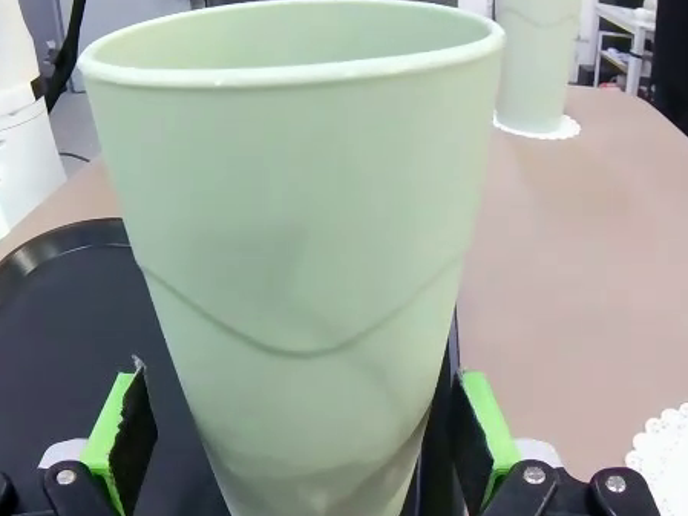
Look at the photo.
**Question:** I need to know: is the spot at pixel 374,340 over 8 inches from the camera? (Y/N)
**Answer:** N

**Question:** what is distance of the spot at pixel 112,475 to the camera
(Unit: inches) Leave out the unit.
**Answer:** 3.8

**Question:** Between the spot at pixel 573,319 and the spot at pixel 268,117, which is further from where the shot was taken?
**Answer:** spot at pixel 573,319

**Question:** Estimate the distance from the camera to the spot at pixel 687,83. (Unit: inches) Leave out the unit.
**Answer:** 62.5

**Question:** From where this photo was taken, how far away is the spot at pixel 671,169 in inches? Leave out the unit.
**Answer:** 17.4

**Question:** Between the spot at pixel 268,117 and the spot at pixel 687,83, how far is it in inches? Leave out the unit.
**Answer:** 79.4

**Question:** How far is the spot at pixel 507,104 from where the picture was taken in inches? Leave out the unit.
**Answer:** 19.9

